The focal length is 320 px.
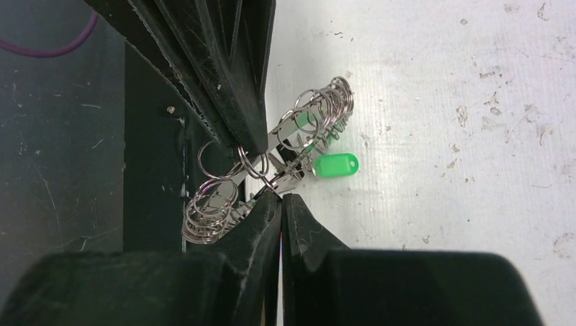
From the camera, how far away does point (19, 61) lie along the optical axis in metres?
0.381

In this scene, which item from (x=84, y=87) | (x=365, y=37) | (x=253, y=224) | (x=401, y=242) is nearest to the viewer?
(x=253, y=224)

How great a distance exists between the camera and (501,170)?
30.7 centimetres

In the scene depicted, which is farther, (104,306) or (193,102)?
(193,102)

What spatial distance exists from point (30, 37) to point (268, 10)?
0.400 meters

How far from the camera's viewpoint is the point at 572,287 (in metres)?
0.289

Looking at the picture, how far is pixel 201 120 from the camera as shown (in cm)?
12.4

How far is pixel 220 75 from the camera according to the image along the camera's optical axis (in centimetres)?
11.2

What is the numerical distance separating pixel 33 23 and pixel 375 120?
16.97 inches

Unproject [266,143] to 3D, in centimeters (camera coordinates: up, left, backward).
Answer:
(0.8, 0.9, -13.3)

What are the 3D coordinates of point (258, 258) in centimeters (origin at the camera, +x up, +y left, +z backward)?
(-2.3, 0.7, -7.4)

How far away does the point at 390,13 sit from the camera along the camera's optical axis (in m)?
0.336

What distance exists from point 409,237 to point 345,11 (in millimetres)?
248

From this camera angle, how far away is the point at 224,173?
1.107 feet

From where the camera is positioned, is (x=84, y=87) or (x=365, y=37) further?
(x=84, y=87)

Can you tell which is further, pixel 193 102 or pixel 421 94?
pixel 421 94

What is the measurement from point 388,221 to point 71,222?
345 millimetres

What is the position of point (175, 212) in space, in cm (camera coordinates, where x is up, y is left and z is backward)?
(-5.3, 12.1, -33.8)

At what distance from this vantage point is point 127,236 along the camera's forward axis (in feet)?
1.117

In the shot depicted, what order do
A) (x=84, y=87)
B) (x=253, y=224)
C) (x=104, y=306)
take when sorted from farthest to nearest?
(x=84, y=87) > (x=253, y=224) > (x=104, y=306)

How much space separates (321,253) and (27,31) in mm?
488

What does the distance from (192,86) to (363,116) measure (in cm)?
24.0

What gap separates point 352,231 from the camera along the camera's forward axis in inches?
12.43
